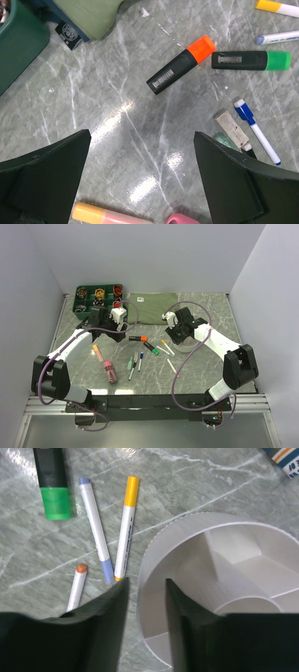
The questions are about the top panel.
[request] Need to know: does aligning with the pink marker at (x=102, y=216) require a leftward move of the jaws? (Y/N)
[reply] Y
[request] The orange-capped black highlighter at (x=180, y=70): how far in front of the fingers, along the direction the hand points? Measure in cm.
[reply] 12.6 centimeters in the pointing direction.
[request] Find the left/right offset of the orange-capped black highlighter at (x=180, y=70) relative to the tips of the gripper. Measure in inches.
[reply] I'd say 1.9 inches right.
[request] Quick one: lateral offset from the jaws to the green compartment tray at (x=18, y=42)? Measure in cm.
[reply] About 14.8 centimeters left.
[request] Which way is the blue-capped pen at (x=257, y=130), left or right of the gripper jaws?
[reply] The answer is right.
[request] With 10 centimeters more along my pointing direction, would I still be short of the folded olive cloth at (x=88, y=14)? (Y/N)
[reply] Y
